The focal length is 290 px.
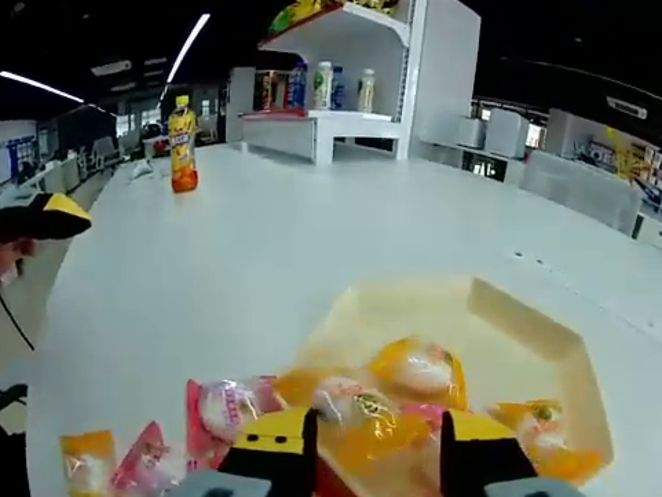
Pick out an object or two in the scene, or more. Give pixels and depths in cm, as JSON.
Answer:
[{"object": "orange-wrapped marshmallow", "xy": [369, 448], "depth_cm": 10.1}, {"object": "bench", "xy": [267, 244], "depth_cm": 35.7}, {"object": "bowl", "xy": [530, 340], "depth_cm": 17.9}]

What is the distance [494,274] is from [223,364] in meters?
0.298

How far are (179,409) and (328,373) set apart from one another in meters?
0.106

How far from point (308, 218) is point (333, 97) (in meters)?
0.841

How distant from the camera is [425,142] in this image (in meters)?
2.548

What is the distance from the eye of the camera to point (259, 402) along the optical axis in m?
0.141

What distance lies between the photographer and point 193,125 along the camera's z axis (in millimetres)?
555

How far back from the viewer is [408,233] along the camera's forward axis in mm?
399

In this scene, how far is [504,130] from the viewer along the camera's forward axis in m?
1.880

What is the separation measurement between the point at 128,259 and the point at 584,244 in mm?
781

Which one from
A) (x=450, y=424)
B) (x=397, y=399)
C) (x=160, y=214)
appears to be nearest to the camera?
(x=450, y=424)

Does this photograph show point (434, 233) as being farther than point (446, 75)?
No

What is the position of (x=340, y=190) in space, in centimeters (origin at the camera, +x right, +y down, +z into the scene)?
(1.8, -12.0, 59.4)

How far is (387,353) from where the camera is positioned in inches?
6.38

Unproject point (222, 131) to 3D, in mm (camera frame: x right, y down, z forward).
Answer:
(-2545, -2665, 5937)

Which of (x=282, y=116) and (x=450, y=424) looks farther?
(x=282, y=116)

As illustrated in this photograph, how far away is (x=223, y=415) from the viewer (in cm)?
12.8

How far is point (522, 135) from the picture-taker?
1860 millimetres
